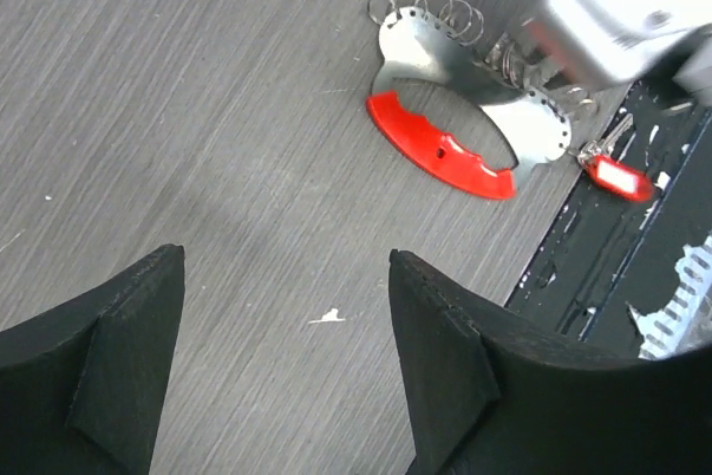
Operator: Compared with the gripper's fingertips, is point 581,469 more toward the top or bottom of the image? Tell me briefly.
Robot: Point 581,469 is nearer the bottom of the image than the gripper's fingertips.
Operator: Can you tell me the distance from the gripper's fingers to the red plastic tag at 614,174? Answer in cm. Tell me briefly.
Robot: The distance separating the red plastic tag at 614,174 from the fingertips is 30.1 cm.
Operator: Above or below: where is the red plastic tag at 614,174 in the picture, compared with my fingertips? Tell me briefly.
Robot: The red plastic tag at 614,174 appears above the fingertips in the picture.
